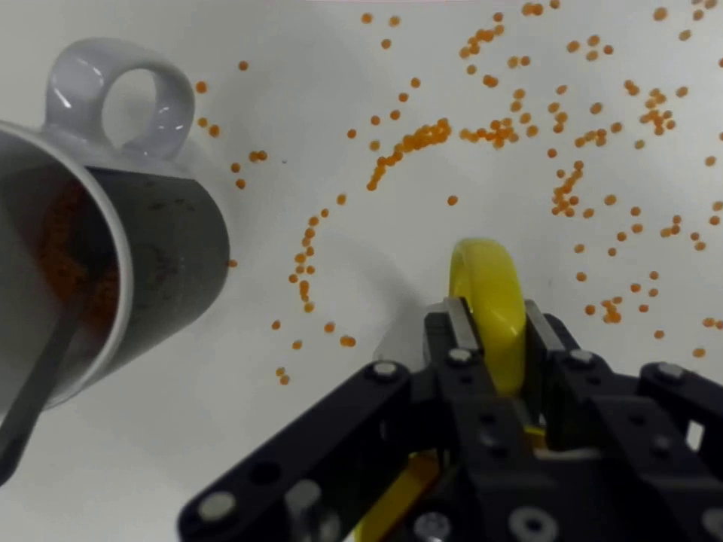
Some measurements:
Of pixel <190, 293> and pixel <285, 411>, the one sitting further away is pixel <285, 411>.
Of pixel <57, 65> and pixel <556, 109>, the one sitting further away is pixel <556, 109>.
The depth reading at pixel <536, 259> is 0.243 metres.
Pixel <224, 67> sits 0.240 metres from the camera.
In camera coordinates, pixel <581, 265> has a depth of 0.243 metres.
